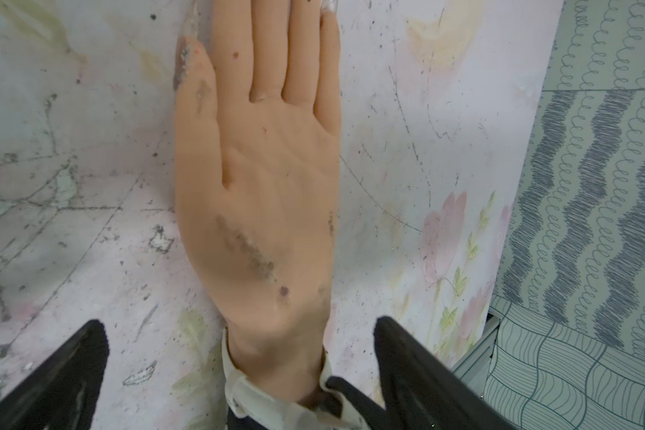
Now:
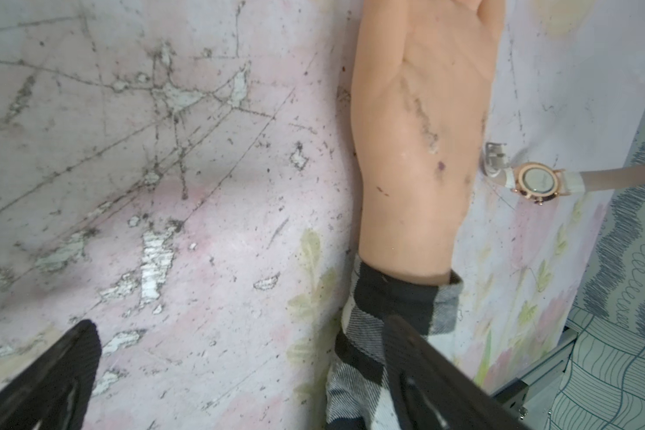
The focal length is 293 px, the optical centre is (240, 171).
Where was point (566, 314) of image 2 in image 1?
[486, 307]
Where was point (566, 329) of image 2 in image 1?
[490, 318]
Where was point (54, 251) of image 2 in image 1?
out of view
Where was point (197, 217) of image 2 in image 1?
[29, 334]
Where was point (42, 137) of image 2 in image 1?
out of view
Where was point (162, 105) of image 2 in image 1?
out of view
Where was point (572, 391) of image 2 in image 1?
[499, 373]
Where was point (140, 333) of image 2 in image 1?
out of view
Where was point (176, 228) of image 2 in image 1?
out of view
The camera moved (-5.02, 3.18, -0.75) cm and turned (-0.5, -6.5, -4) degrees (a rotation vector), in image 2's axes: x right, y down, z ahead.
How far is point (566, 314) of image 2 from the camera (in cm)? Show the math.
Same point in image 1: (486, 307)
Lens distortion: small, but non-square pixels can throw off triangulation
Depth by eye: about 43.2 cm
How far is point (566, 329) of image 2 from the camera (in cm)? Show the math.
Same point in image 1: (490, 318)
Lens distortion: small, but non-square pixels can throw off triangulation
Depth by eye: about 50.5 cm
